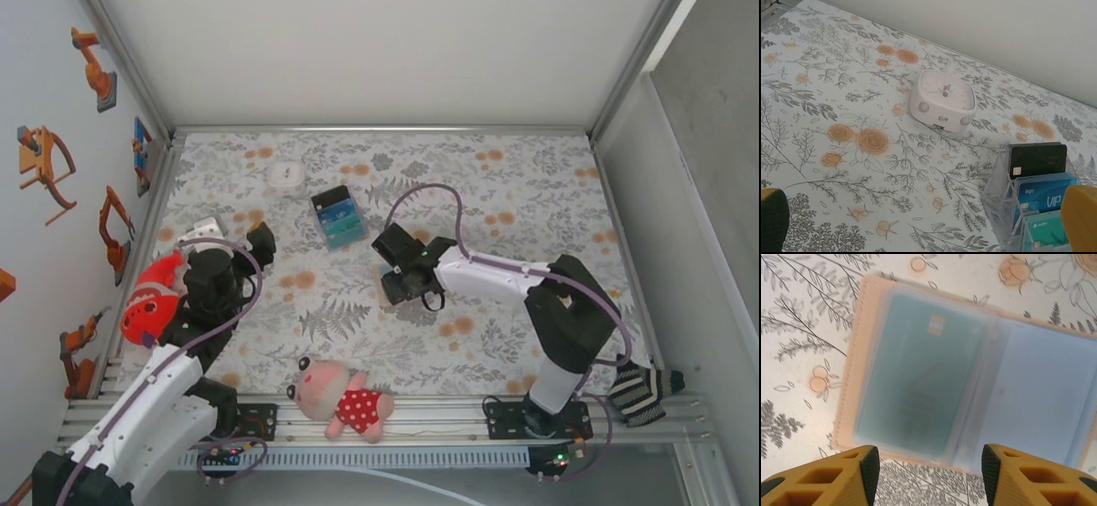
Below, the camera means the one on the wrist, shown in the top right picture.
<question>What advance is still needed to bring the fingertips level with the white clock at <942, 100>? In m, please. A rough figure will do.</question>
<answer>Approx. 0.29 meters.</answer>
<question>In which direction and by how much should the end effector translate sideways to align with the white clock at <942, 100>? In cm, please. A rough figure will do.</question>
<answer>Roughly 3 centimeters right.</answer>
